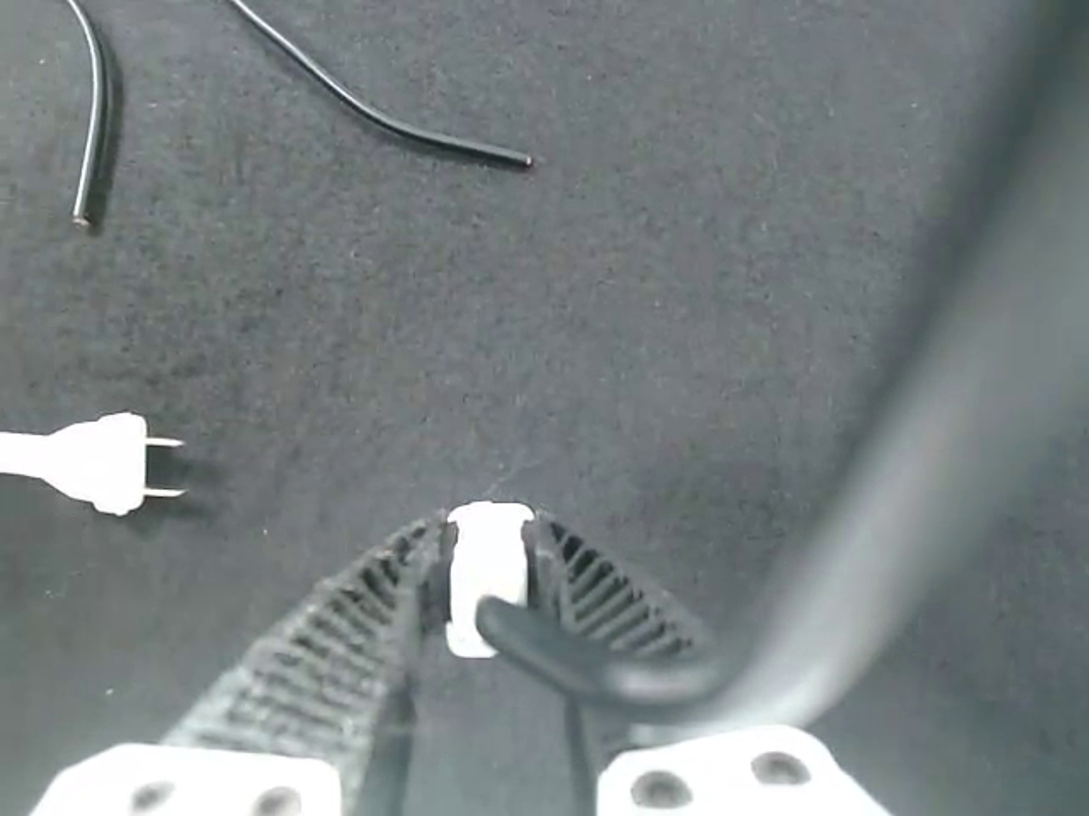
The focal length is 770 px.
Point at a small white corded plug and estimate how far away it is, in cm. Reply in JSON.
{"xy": [92, 459], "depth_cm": 19.2}
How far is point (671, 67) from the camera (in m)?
0.224
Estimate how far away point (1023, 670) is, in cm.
19.1
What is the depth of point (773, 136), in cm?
22.0
